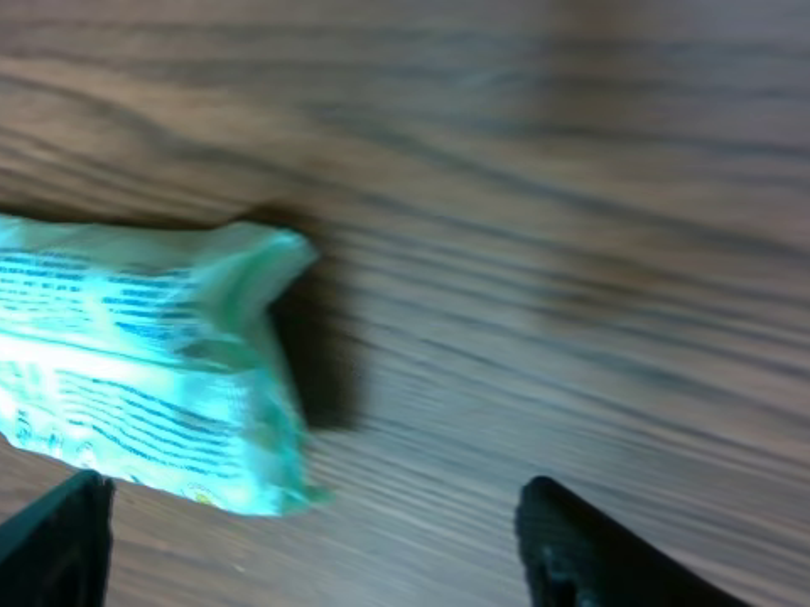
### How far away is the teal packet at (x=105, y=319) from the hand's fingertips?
around 61 millimeters

